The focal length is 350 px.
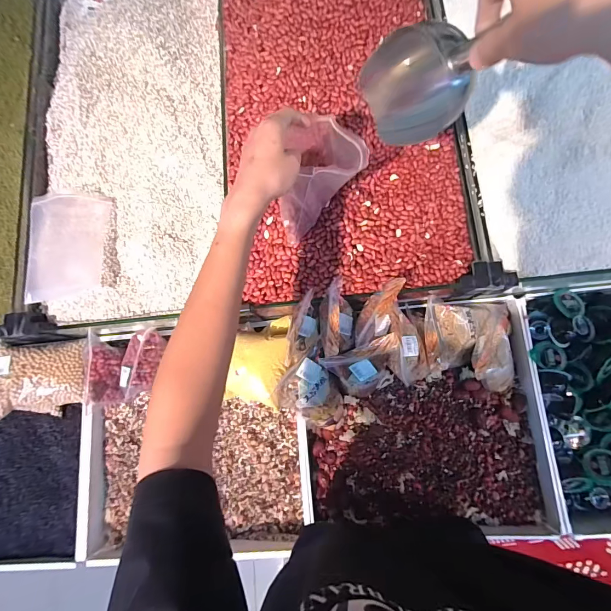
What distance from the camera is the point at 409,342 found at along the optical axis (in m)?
0.557

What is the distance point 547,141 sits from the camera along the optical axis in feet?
1.858

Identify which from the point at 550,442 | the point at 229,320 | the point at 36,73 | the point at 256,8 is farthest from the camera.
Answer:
the point at 36,73

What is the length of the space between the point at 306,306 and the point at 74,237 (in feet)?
1.530

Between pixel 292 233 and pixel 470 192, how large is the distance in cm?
30.9

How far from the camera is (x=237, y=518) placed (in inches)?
27.08

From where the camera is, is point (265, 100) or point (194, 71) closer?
point (265, 100)

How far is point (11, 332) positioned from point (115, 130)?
1.380 feet

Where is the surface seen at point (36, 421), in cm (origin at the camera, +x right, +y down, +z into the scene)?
(-53.0, 22.9, 70.4)

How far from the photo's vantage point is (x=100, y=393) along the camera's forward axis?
657 millimetres

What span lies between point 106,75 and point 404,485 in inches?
38.86

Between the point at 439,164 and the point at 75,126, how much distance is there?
2.284ft

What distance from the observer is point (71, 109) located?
714 mm

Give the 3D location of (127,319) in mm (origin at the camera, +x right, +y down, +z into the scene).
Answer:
(-319, 26, 640)

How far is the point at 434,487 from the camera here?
63.8 cm

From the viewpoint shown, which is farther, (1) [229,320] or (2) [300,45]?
(2) [300,45]

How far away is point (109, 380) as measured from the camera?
66.7 centimetres

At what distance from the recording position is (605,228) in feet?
1.777

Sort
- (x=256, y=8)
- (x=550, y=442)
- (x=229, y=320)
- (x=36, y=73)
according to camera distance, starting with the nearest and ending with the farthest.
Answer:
(x=229, y=320)
(x=550, y=442)
(x=256, y=8)
(x=36, y=73)

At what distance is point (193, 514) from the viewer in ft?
0.813

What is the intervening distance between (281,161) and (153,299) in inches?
15.72

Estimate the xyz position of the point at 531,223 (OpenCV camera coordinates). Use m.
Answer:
(0.364, -0.132, 0.561)

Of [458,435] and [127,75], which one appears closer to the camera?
[458,435]
